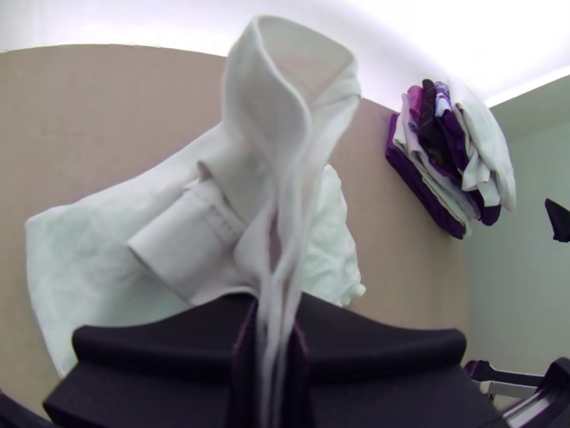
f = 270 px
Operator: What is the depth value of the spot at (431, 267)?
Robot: ~559 mm.
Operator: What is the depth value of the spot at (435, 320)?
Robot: ~538 mm.
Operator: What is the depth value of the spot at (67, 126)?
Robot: ~214 mm.
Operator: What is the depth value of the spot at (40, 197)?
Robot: ~188 mm.
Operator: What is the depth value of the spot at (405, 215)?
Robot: ~527 mm.
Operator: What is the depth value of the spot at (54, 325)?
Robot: ~166 mm.
